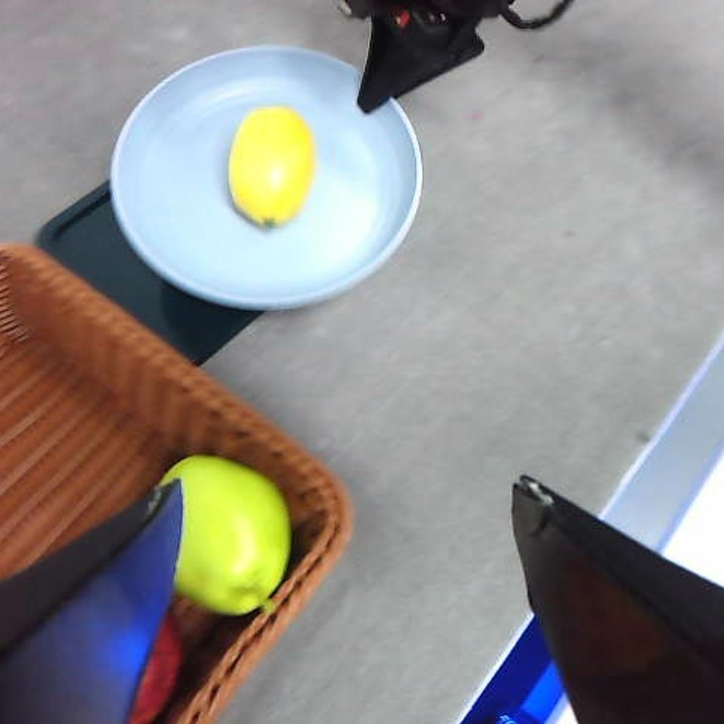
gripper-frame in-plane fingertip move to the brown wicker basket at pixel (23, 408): left by 21 centimetres, then down by 11 centimetres
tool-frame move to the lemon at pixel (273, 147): left by 5 centimetres, then up by 5 centimetres, then forward by 37 centimetres
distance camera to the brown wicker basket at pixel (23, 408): 43 centimetres
